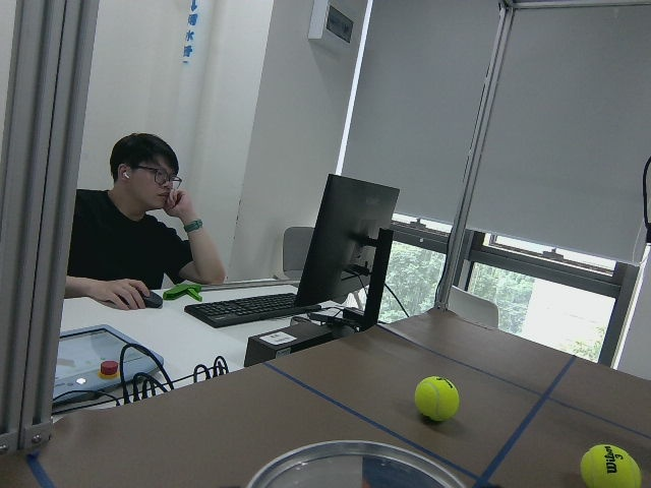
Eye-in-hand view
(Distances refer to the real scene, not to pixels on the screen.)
how far between the point at <256, 407> and the point at <332, 190>
No need to be exact. Use a full sentence.
The Euclidean distance from the point at <256, 407> to the point at <332, 190> measures 0.5 m.

How far is the point at <242, 295> from me, looking through this camera? No need to be exact. Tell me briefly.
The scene depth at the point at <242, 295> is 1.6 m.

What is the depth value of the point at <256, 407>? No need to be exact. Use a full sentence.
By my estimate, the point at <256, 407> is 0.7 m from the camera.

the point at <227, 123> or the point at <332, 190> nearer to camera
Use a full sentence.
Measured from the camera, the closer of the point at <227, 123> and the point at <332, 190> is the point at <332, 190>.

please estimate depth for the point at <552, 101>
No need to be exact. Use a full sentence.
In this image, the depth of the point at <552, 101> is roughly 2.5 m.

Depth to the point at <251, 172>, please. No need to be exact. Use a full sentence.
In this image, the depth of the point at <251, 172> is roughly 2.4 m.

